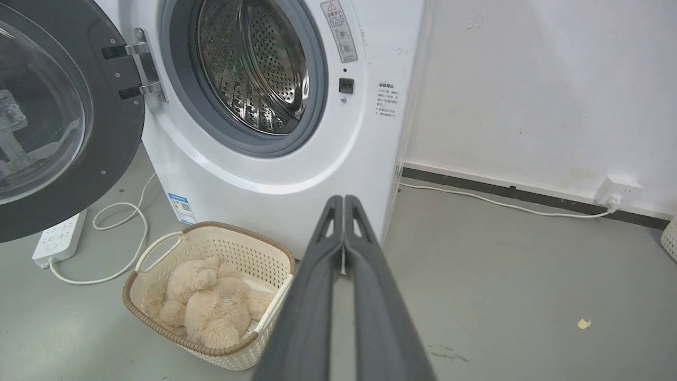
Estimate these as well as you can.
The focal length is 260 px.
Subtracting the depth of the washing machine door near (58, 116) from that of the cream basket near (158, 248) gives 14.4 cm.
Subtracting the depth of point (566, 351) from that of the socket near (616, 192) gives 24.8 cm.
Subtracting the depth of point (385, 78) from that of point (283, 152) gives 15.9 cm.
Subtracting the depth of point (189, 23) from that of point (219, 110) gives 10.2 cm.
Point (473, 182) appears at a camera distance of 95.5 cm.
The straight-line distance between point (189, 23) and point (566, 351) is 102.2 cm.
